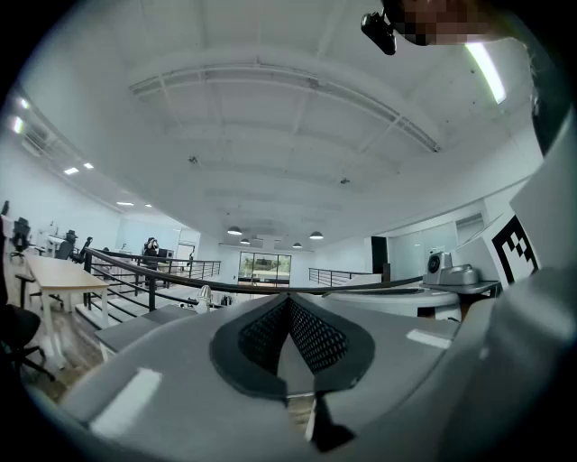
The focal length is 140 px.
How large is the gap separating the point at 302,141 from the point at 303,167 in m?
0.888

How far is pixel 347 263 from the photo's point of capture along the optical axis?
556.1 cm

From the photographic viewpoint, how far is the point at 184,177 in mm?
3143

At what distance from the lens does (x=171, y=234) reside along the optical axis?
15.329ft

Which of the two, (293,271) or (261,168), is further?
(293,271)

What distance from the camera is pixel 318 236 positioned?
17.070 feet

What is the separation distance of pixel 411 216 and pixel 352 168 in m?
1.971

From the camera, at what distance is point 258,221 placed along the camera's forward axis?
6.812 m

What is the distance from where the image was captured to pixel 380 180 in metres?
3.546

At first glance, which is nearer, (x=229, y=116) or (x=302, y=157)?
(x=229, y=116)

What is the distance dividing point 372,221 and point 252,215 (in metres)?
4.973

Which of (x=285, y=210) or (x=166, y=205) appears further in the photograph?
(x=285, y=210)

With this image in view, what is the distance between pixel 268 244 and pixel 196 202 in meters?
4.414

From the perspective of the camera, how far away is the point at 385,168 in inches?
117.21

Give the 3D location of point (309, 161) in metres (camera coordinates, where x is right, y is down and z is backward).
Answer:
(0.522, -1.695, -3.207)

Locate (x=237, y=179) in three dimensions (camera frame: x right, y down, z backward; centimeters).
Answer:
(-159.7, -155.6, -394.1)

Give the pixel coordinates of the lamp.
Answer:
(203,300)

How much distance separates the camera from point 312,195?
4688 millimetres
